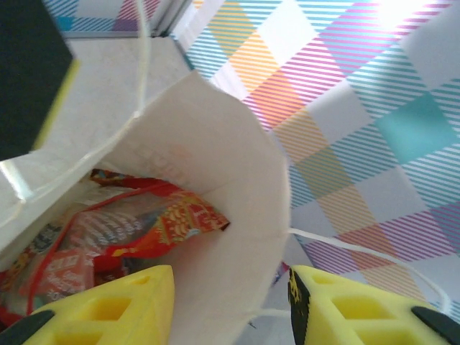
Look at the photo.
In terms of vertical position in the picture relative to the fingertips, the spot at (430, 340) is further down.
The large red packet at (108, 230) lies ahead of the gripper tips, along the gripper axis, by 0.13 m.
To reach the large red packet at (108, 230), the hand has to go left.
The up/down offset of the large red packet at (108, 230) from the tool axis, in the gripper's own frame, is 0.08 m down.
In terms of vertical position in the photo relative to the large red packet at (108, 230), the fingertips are further down.
